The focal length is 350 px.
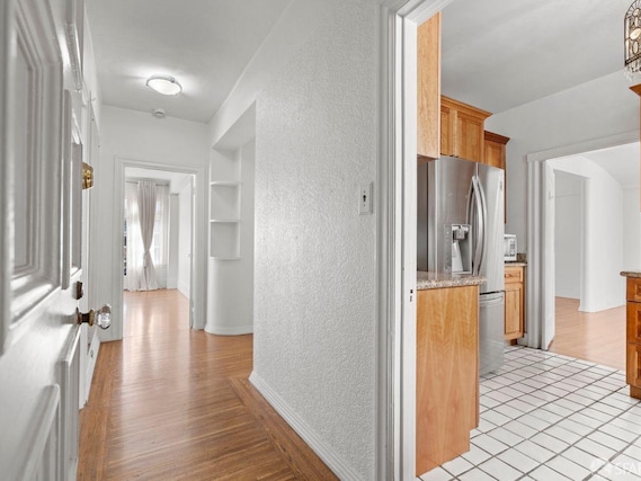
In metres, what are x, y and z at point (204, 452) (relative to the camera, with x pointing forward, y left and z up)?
(1.79, 0.60, -1.09)

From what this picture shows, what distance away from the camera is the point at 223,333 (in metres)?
4.05

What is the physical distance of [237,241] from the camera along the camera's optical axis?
4.19 metres

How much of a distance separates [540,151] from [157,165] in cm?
429

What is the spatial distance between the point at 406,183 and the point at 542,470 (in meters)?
1.56

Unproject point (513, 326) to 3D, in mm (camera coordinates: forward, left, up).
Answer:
(3666, -2030, -903)

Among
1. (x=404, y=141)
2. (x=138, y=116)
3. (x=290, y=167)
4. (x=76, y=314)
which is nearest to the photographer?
(x=76, y=314)

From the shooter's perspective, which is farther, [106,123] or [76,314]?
[106,123]

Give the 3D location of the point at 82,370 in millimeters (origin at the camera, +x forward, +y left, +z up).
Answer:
(2217, 1525, -831)

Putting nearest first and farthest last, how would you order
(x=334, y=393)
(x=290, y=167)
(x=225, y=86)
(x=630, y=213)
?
(x=334, y=393) → (x=290, y=167) → (x=225, y=86) → (x=630, y=213)

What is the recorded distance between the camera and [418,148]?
1.77 meters

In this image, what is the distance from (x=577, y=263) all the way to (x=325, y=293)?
6.75 metres

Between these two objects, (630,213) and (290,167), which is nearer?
(290,167)

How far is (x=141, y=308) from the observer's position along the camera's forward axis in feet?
18.4

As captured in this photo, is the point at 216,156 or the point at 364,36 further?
the point at 216,156

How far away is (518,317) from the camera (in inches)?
147

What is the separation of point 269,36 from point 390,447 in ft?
8.60

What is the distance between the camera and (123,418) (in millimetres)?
2109

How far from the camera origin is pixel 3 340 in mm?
294

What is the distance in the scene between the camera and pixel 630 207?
639cm

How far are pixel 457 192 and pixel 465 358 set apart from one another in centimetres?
152

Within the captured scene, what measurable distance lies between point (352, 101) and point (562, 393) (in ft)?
8.42

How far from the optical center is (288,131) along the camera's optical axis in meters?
2.19
